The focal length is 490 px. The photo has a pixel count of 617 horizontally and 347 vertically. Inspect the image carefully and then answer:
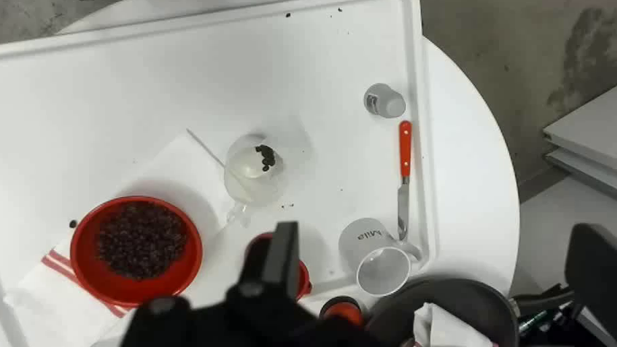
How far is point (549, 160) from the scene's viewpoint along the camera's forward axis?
1604 mm

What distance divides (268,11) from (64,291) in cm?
48.2

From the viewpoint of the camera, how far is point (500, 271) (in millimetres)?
850

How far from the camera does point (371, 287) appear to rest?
0.714 metres

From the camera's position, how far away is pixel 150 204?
67.9 cm

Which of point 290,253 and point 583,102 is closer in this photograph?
point 290,253

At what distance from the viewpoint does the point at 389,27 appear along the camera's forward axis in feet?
2.255

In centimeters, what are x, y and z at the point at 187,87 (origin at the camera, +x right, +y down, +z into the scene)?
(-15.9, -11.3, 66.7)

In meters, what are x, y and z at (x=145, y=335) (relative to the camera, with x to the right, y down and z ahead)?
(-0.033, 0.033, 0.101)

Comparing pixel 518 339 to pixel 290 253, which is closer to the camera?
pixel 290 253

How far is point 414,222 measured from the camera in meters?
0.787

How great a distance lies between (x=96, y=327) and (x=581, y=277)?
2.440 feet

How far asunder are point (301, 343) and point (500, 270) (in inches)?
33.13

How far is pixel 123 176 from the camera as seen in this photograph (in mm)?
687

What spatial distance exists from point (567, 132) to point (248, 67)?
1.226 meters

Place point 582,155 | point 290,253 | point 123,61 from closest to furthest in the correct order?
point 290,253 < point 123,61 < point 582,155

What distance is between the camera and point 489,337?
31.77 inches

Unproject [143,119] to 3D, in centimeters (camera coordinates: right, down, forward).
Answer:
(-21.6, -7.1, 66.9)

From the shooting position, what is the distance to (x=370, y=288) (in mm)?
709

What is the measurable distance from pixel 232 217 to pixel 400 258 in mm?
254

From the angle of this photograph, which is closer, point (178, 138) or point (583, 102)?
point (178, 138)

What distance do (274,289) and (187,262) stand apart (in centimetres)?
62.6

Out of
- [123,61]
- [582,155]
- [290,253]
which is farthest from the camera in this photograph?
[582,155]
